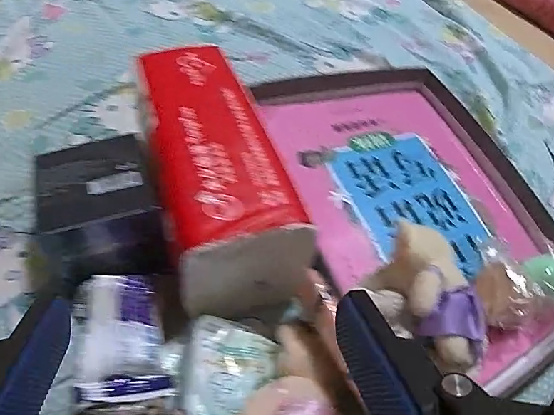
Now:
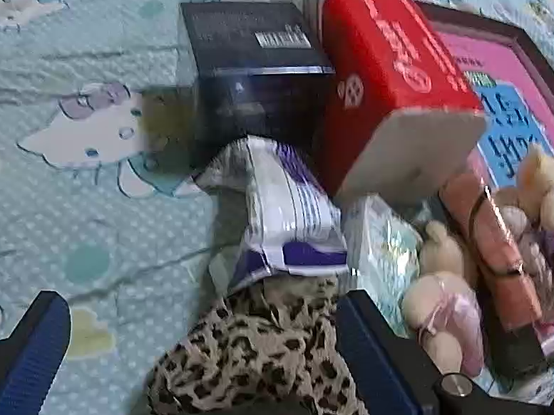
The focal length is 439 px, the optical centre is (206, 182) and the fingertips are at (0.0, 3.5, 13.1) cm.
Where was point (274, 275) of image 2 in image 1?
[96, 406]
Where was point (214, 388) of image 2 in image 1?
out of view
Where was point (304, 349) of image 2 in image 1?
out of view
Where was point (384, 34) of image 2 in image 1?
[198, 162]
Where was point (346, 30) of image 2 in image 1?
[165, 164]
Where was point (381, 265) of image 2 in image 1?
[215, 381]
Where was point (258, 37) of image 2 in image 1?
[93, 184]
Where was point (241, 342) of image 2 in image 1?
out of view
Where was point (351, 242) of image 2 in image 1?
[184, 363]
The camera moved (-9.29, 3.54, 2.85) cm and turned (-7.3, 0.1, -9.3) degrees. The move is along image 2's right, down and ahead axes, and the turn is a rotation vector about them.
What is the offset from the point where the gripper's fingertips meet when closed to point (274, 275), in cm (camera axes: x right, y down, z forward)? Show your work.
Match in image 1: (96, 406)
Lens distortion: too large to triangulate
Depth by eye ≈ 16.8 cm
Right of the camera ≈ 2.7 cm
Down from the camera ≈ 3.7 cm
Offset = (right, down, depth) − fingertips = (2.7, 3.7, 16.8) − (0.0, 3.5, 13.1) = (2.7, 0.2, 3.7) cm
Is that point where the fingertips would close? no
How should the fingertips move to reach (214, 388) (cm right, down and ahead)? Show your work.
Match in image 1: out of view, so can't triangulate
Depth by eye ≈ 13.8 cm
Right of the camera ≈ 0.3 cm
Down from the camera ≈ 7.0 cm
Offset = (right, down, depth) − fingertips = (0.3, 7.0, 13.8) − (0.0, 3.5, 13.1) = (0.3, 3.5, 0.7) cm
Is that point where the fingertips would close? no
